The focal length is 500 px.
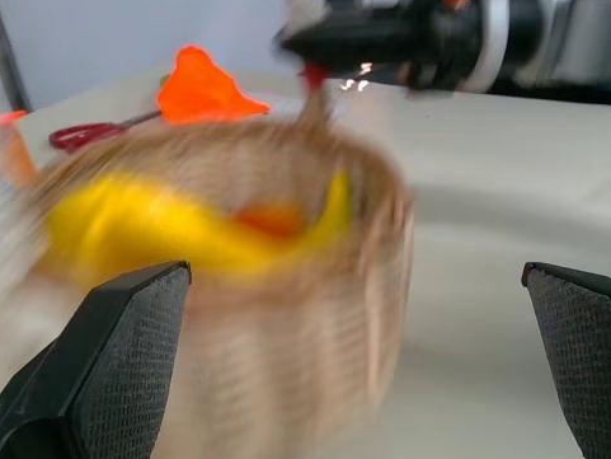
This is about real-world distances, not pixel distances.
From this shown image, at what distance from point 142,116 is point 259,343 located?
592 millimetres

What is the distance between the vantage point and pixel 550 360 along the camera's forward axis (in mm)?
93

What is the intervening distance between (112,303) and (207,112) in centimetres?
60.5

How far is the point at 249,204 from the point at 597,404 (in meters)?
0.233

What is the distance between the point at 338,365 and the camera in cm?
19.3

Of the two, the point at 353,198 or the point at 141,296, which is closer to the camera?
the point at 141,296

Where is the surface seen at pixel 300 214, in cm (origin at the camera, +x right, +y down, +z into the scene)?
(-0.3, -0.8, 27.6)

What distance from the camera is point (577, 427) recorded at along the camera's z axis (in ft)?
0.271

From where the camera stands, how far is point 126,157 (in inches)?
10.22

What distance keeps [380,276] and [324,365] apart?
0.132ft

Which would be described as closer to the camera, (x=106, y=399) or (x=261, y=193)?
(x=106, y=399)

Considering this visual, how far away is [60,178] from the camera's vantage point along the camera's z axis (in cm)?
21.8

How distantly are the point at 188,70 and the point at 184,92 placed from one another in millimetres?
58

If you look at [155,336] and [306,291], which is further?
[306,291]

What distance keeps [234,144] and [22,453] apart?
0.788 ft

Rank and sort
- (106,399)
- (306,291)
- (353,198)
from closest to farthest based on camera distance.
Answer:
(106,399), (306,291), (353,198)

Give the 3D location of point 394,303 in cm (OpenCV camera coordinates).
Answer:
(3.7, 3.1, 20.7)

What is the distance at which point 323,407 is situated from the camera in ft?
0.668

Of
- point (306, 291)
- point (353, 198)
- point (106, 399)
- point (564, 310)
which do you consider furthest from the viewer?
point (353, 198)

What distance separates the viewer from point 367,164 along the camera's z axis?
24.2cm

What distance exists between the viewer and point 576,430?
8.3 centimetres

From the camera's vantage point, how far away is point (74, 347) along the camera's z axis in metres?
0.066

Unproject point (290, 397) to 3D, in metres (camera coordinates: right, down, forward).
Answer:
(-0.006, 0.064, 0.190)
